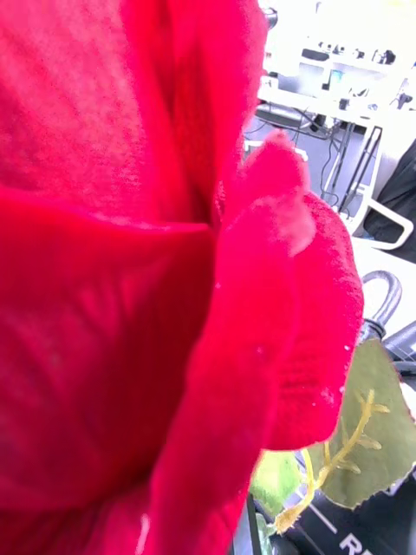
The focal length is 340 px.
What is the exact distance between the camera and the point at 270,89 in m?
2.93

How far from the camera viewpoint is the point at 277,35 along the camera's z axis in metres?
2.53

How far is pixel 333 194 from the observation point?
3.06 meters

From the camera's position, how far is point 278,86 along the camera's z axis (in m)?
2.92
